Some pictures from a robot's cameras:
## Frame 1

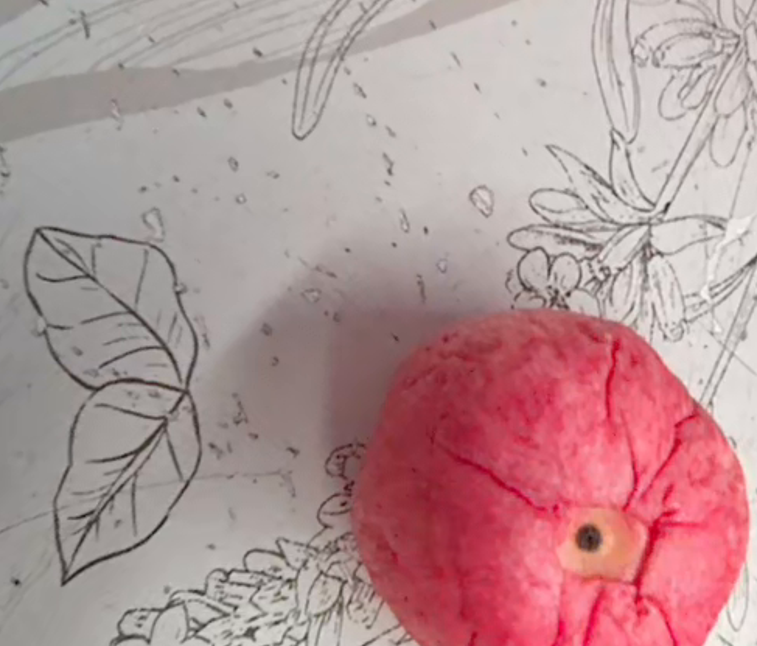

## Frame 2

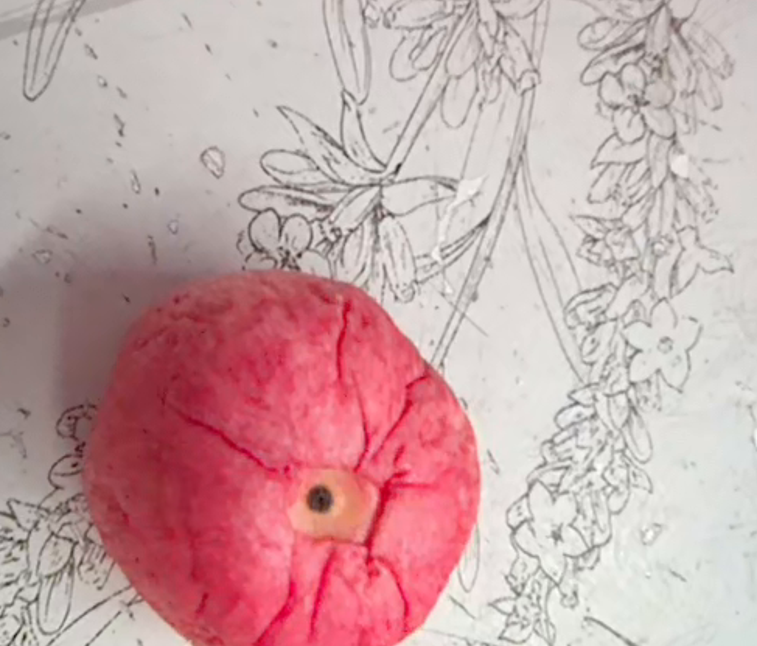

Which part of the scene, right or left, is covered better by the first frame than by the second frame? left
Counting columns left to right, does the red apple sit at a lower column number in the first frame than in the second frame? no
